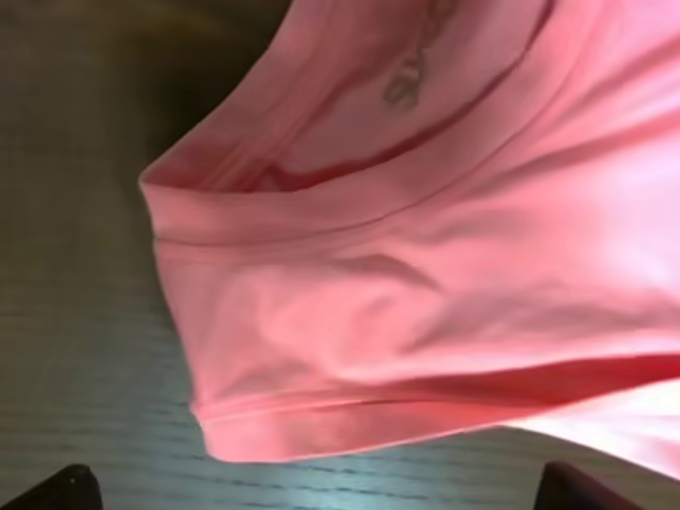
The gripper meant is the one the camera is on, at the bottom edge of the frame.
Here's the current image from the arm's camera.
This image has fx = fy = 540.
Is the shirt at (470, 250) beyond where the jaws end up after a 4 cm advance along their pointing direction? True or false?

True.

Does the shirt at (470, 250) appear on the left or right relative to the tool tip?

Going by the photo, right.

